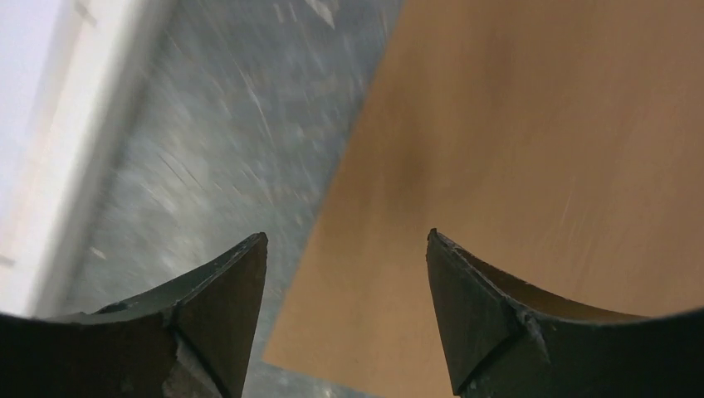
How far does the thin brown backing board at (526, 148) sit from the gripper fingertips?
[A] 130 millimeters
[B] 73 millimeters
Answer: A
